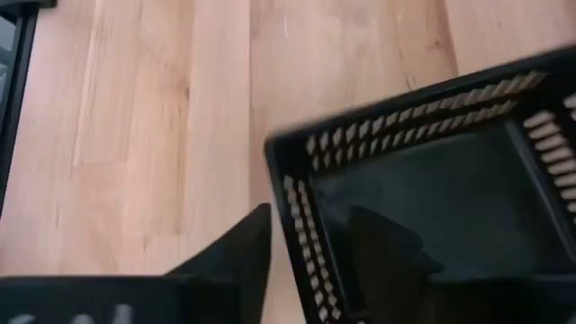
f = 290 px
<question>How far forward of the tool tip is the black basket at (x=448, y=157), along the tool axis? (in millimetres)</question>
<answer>63</answer>
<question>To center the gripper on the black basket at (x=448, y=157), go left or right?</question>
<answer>right</answer>
